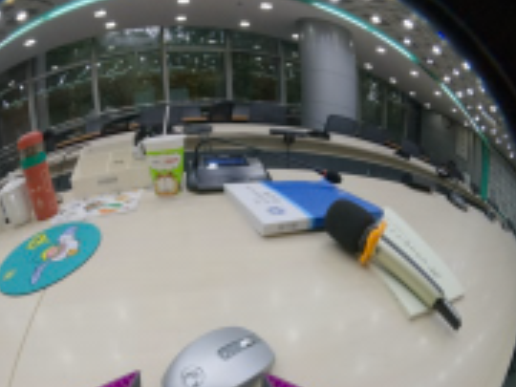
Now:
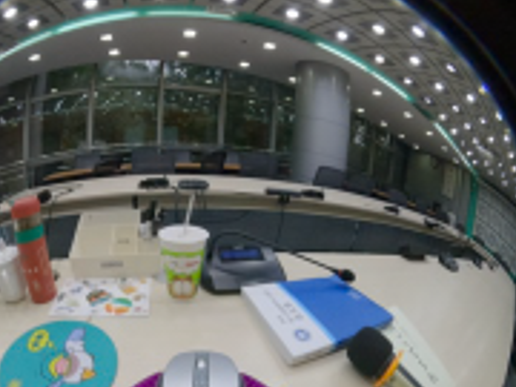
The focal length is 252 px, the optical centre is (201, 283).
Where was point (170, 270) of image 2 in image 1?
[153, 170]
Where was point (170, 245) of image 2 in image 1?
[150, 145]
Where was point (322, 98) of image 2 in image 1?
[326, 53]
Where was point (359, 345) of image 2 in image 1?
[335, 214]
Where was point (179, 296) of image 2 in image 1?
[163, 194]
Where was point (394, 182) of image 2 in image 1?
[408, 137]
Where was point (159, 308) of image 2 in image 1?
[146, 205]
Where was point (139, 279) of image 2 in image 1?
[132, 191]
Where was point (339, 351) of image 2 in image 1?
[320, 231]
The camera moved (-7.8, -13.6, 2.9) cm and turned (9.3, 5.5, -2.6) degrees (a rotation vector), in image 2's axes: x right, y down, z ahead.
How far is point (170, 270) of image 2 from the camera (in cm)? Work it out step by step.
In image 1: (153, 170)
Lens distortion: too large to triangulate
Depth ≈ 46.3 cm
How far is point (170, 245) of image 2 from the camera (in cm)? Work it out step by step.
In image 1: (150, 145)
Lens distortion: too large to triangulate
Depth ≈ 43.3 cm
